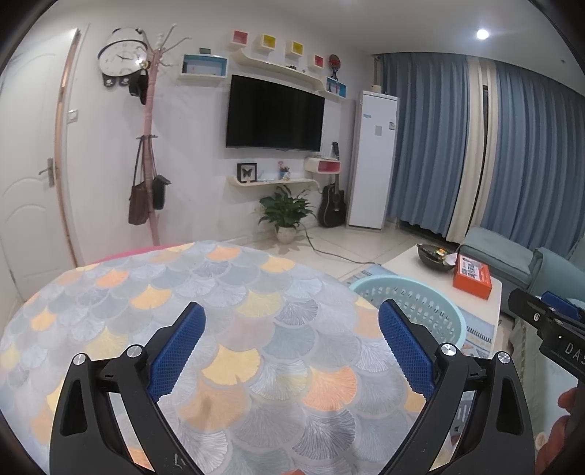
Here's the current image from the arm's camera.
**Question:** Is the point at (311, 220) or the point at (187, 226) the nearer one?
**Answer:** point at (187, 226)

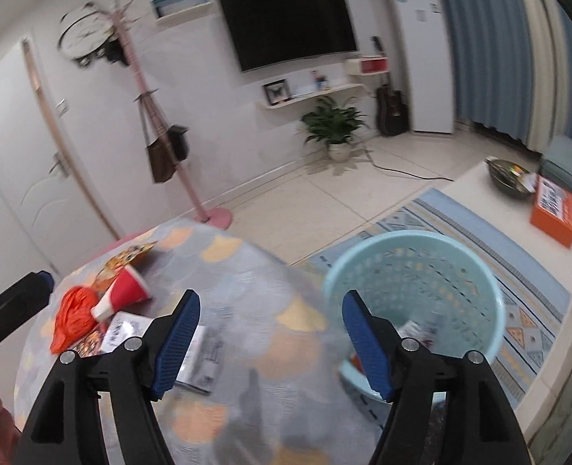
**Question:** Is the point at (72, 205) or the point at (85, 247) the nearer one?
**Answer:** point at (72, 205)

